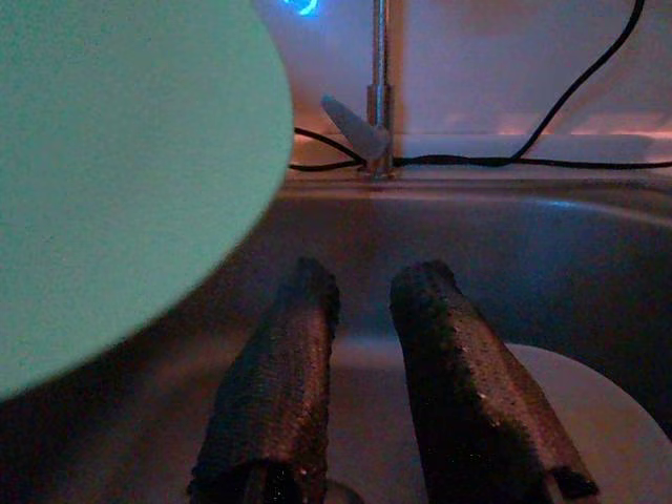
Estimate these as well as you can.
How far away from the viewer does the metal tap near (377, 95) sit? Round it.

41 centimeters

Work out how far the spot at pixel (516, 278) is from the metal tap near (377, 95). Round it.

22 centimeters

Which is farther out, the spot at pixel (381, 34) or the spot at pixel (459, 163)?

the spot at pixel (459, 163)

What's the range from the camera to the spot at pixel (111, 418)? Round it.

35 centimeters

